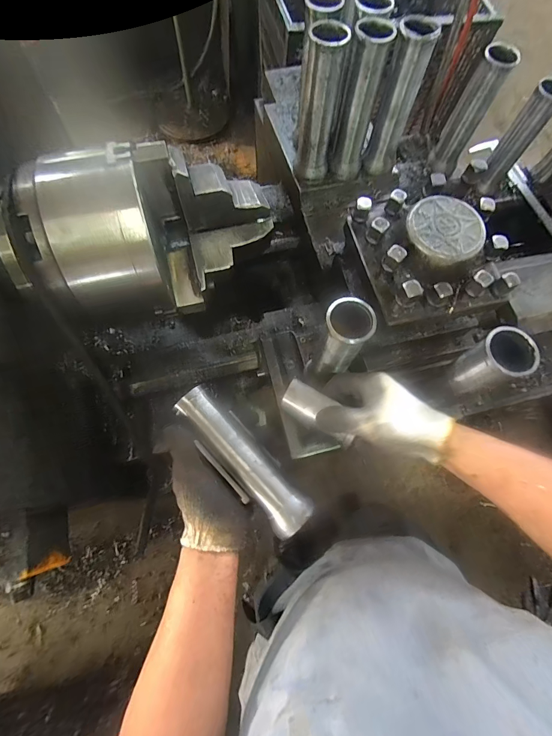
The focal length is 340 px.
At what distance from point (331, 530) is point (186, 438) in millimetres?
1057

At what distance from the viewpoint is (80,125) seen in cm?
190.8

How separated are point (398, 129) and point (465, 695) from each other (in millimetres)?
655

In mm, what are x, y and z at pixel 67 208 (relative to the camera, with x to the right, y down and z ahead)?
(-208, -159, 343)

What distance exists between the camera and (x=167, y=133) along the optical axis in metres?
1.842

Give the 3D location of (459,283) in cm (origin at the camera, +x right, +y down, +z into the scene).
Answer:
(20.1, -9.3, 37.4)

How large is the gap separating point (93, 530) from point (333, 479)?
86.0 centimetres

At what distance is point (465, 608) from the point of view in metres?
0.271

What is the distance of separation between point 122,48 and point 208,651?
2.614 meters

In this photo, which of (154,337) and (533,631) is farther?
(154,337)

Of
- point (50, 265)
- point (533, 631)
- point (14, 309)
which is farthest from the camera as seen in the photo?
point (14, 309)

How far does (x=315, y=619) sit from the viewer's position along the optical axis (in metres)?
0.320

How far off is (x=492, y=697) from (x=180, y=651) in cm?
25.4

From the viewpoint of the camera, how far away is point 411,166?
0.666m

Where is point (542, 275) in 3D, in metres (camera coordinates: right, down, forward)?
(0.370, -0.129, 0.476)

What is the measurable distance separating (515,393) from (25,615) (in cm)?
154.0

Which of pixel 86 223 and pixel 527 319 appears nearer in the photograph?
pixel 86 223

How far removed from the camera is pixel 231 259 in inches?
16.95

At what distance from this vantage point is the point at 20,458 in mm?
370

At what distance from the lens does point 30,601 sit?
1137mm

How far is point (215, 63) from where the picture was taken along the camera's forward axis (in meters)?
1.789

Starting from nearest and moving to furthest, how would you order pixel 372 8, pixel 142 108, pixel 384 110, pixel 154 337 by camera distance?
pixel 372 8
pixel 384 110
pixel 154 337
pixel 142 108

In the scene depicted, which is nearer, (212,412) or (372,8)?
(212,412)
